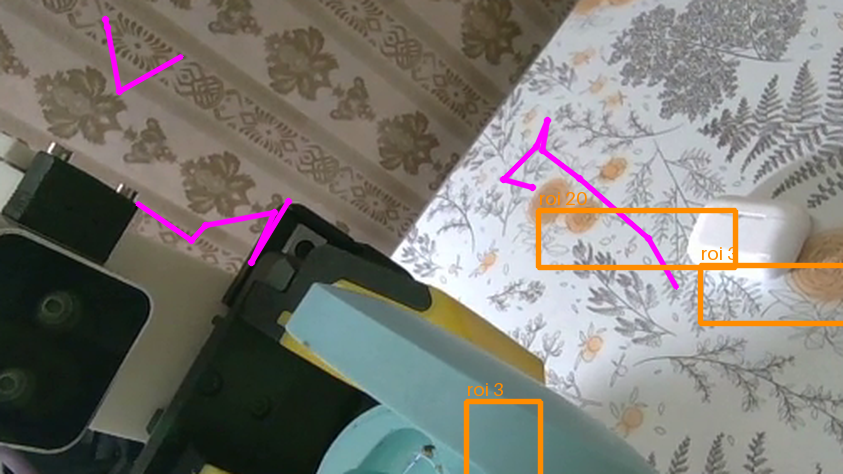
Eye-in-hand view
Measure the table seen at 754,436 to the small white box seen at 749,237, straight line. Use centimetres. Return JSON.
{"answer_cm": 10.2}
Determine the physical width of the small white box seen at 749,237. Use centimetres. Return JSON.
{"answer_cm": 5.5}
